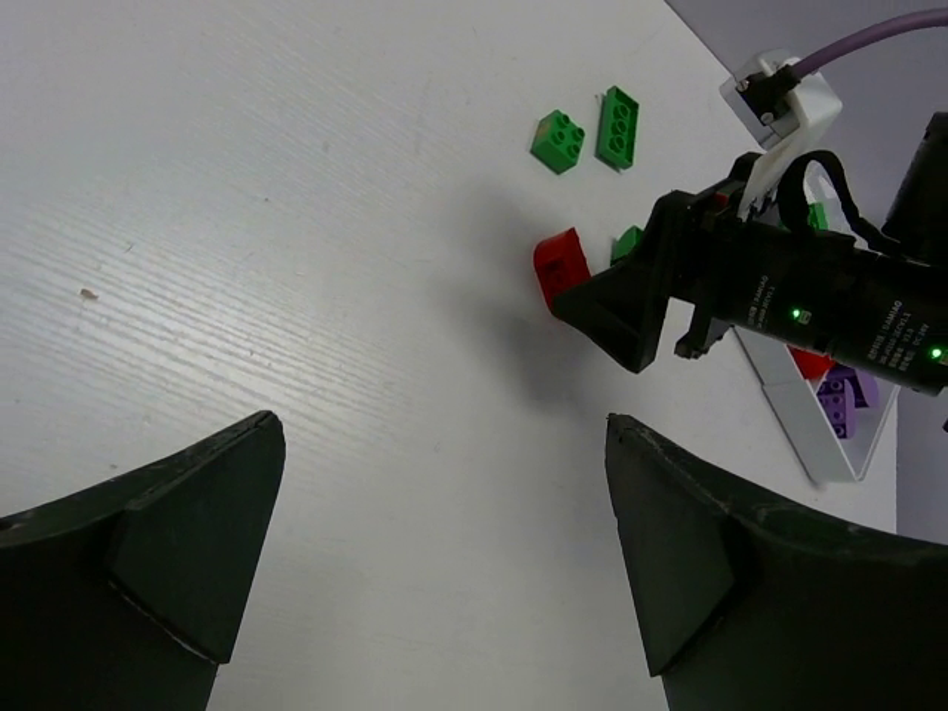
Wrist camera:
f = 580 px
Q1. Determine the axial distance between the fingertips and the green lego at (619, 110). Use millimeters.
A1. 394 millimeters

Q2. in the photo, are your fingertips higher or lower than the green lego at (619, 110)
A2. Lower

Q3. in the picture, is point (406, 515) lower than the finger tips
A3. Yes

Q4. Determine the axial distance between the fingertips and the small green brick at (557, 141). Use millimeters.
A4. 309 millimeters

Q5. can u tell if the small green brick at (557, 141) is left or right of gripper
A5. Right

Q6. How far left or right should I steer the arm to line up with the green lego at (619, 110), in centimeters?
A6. 14 centimeters to the right

